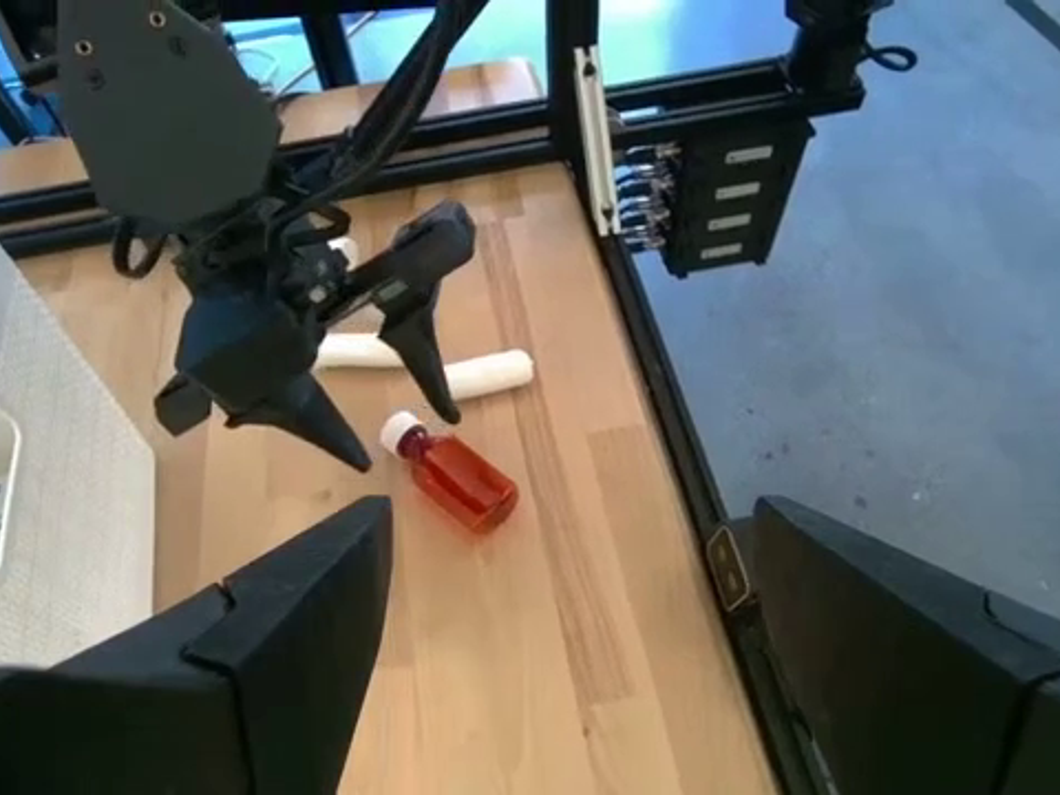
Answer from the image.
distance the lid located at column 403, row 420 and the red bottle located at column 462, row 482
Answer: ~2.5 inches
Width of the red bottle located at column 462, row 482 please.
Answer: ~1.7 inches
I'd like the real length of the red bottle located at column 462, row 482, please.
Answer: ~4.0 inches
